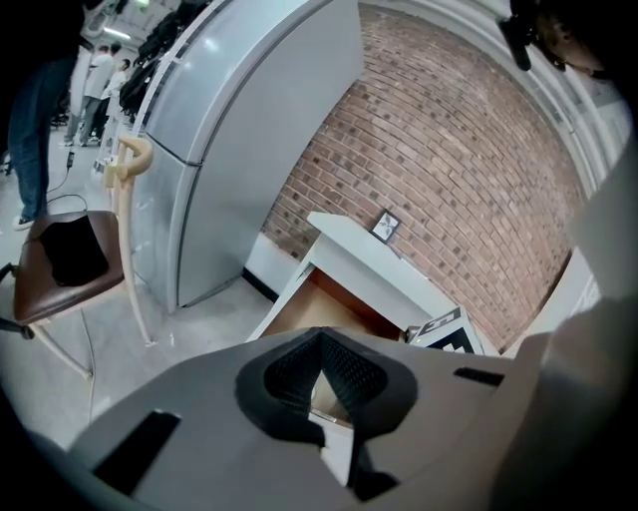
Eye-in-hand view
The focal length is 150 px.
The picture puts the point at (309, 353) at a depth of 89 millimetres.
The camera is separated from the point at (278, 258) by 939 millimetres.
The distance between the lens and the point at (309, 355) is 89 millimetres.
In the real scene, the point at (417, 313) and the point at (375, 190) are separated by 643 millimetres, point to point.
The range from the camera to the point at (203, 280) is 643 millimetres.
